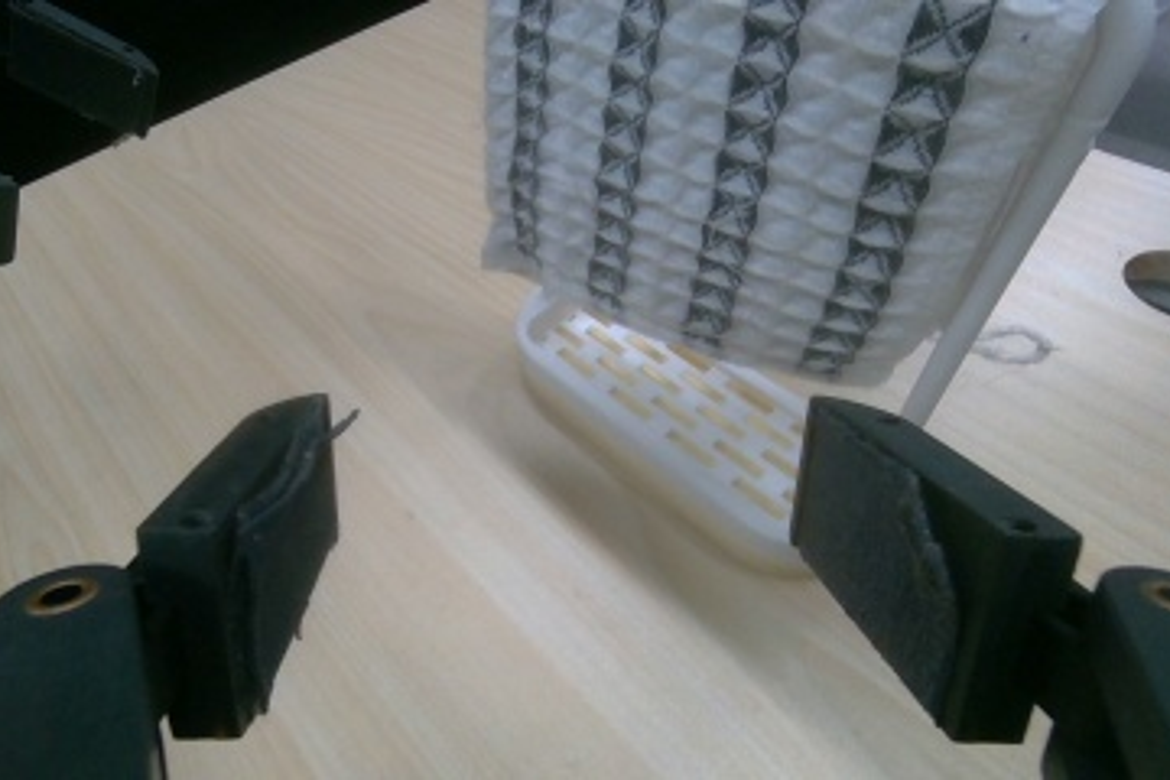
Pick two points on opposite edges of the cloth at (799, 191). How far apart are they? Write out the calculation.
True size ≈ 14.3 cm
Edge pixels: (489, 191), (1012, 191)
Size in the image = 1012 − 489 = 523 px
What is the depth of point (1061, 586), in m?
0.064
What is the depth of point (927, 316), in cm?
17.1
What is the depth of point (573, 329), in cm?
31.8
